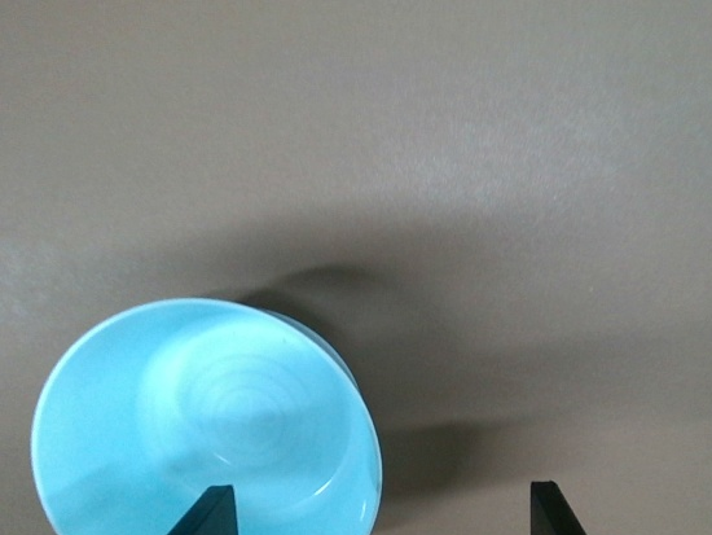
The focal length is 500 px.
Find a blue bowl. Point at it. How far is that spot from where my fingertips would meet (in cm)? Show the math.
Where the fingertips would meet: at (384, 495), depth ≈ 16.4 cm
Blue bowl: at (185, 395), depth ≈ 21.6 cm
Ahead = object depth − fingertip depth = 21.6 − 16.4 = 5.2 cm
Right of the fingertips ≈ -9.0 cm
Down from the fingertips ≈ -2.4 cm
Total distance = √(ahead² + right² + down²) = √(5.2² + (-9.0)² + (-2.4)²) = 10.7 cm
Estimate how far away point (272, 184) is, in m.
0.204
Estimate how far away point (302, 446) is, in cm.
22.0
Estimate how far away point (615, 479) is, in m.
0.225
